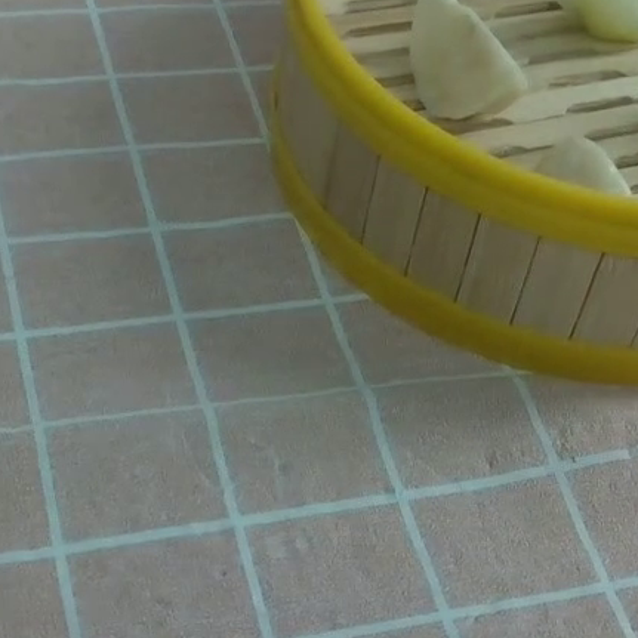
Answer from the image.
[request] Check whether the width of the dumpling at (467, 73) is under 1.3 cm.
A: Yes
B: No
[reply] B
